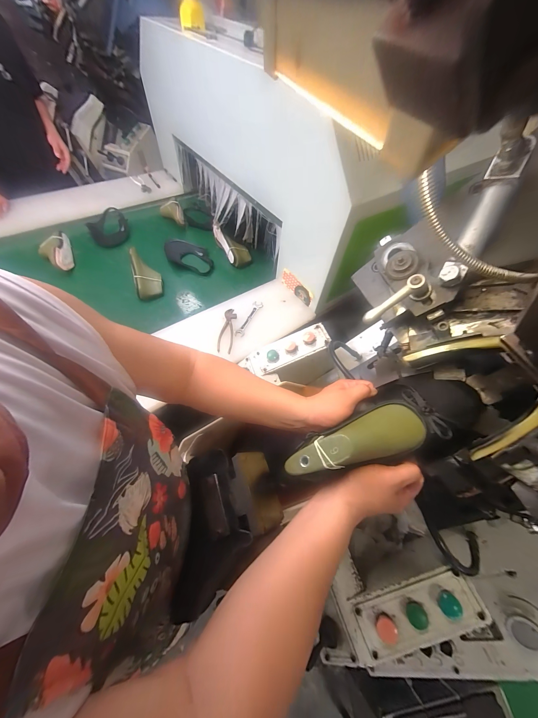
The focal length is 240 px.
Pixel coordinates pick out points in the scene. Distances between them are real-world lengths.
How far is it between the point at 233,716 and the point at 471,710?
0.848 meters

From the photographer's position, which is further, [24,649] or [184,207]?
[184,207]

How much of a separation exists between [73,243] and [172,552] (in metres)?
1.286

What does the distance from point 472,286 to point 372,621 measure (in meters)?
0.591

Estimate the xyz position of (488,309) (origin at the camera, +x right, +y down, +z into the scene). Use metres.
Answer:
(0.272, -0.061, 0.296)

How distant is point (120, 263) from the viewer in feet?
3.308

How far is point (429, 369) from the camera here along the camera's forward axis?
1.098 ft

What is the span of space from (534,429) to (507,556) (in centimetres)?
51.9

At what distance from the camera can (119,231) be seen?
3.767 feet

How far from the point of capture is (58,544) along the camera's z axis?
0.521 feet

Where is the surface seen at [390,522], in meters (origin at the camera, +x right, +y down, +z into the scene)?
(0.316, 0.422, 0.617)

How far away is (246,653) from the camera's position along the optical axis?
212 millimetres

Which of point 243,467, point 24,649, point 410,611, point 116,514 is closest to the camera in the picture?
point 24,649

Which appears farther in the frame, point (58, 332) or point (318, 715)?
point (318, 715)

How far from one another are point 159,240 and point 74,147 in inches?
35.13

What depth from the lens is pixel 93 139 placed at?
145.8 cm

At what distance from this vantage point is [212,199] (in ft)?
3.650

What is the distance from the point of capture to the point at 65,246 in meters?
1.009

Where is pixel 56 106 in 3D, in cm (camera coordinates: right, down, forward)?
(-106.8, -127.3, 120.0)

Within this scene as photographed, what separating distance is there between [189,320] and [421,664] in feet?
3.608

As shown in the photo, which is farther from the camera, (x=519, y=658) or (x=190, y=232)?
(x=190, y=232)

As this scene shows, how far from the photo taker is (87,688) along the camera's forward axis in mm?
165

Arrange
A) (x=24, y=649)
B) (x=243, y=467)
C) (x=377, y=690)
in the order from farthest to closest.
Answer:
(x=377, y=690) > (x=243, y=467) > (x=24, y=649)
